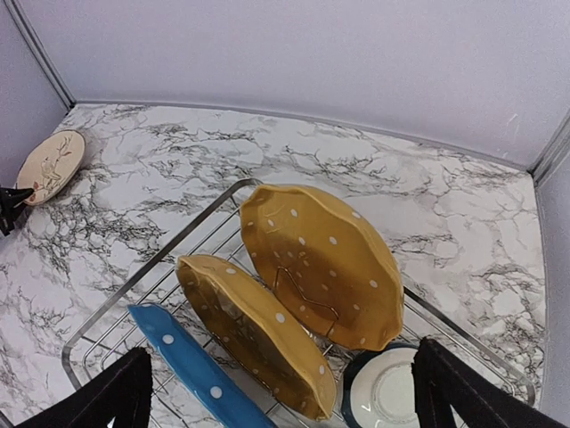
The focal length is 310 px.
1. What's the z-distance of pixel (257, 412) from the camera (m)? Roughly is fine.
around 0.17 metres
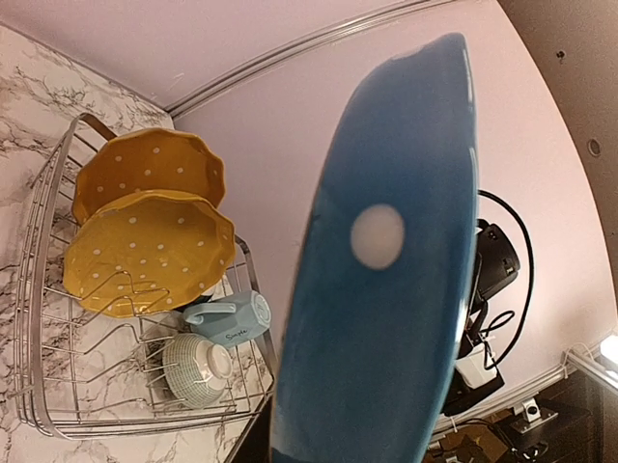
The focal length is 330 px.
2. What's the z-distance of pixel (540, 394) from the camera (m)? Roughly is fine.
around 0.66 metres
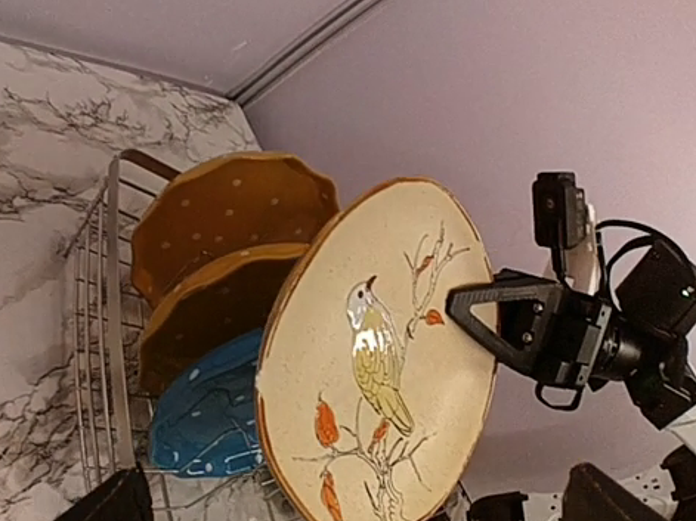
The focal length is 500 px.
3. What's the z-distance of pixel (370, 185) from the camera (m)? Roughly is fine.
around 0.79 metres
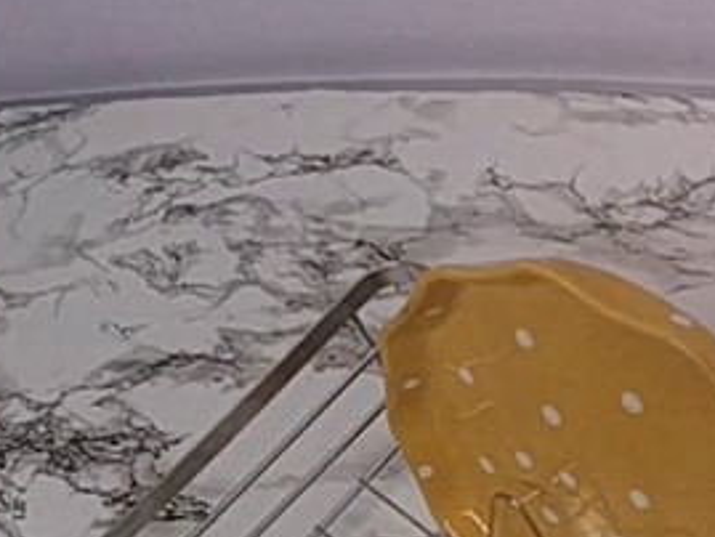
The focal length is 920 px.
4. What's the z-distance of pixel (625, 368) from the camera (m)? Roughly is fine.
around 0.27 metres
